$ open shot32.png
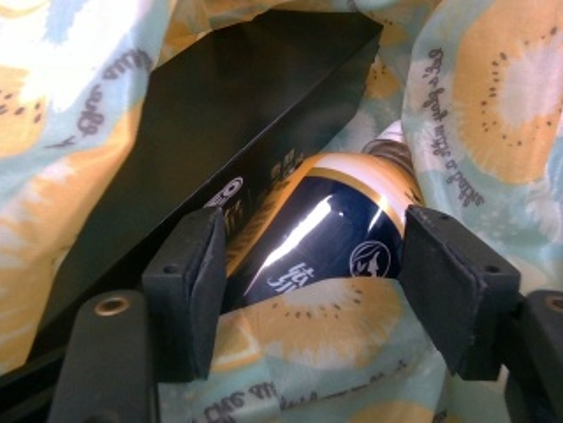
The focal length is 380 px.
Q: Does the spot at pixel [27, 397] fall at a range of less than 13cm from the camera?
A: Yep
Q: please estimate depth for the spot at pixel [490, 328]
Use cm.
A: 6.9cm or so.
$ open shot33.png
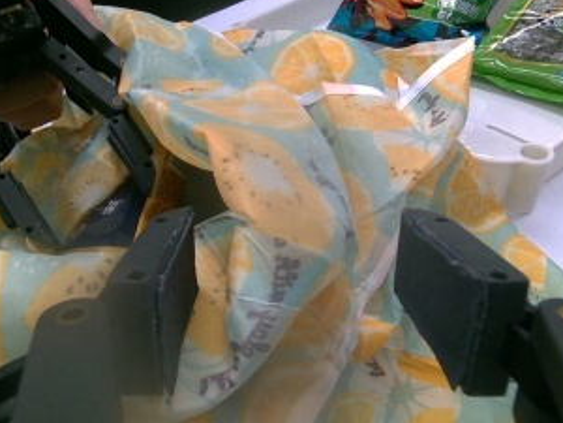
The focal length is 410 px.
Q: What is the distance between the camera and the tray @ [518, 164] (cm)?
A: It's 20.3cm away.
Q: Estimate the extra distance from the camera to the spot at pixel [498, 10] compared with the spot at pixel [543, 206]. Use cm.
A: 11.5cm farther.
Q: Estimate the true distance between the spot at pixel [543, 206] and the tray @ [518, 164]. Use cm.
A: Roughly 4.1cm.
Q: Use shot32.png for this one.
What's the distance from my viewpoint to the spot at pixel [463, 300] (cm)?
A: Roughly 7.1cm from the viewpoint.
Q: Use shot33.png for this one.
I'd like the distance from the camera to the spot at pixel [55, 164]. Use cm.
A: 21.4cm, roughly.
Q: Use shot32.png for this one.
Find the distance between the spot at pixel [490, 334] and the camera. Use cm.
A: Roughly 6.9cm from the viewpoint.
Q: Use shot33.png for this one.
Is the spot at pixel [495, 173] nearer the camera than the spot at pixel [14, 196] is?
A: Nope
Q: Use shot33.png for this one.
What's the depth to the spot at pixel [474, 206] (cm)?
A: Maybe 19.8cm.
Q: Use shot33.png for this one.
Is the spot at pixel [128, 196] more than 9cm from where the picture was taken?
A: Yep
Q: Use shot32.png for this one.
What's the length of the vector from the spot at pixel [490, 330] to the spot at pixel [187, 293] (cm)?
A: 5.5cm or so.
